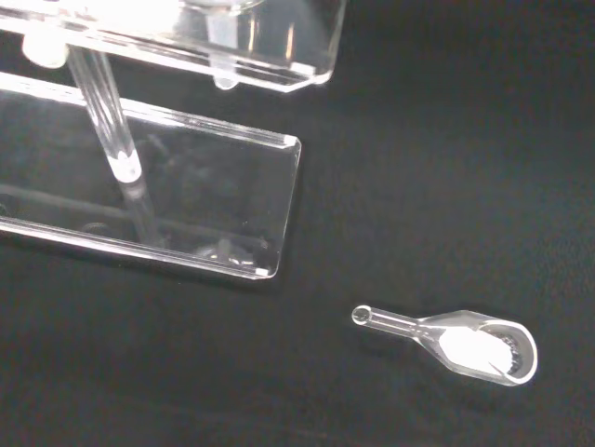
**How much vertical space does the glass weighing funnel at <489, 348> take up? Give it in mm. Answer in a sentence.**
I'd say 19 mm.

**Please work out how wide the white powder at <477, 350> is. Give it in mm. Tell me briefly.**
21 mm, roughly.

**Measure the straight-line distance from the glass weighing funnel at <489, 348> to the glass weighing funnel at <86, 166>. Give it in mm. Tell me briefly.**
Just about 263 mm.

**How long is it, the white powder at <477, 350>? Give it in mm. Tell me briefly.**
Approximately 43 mm.

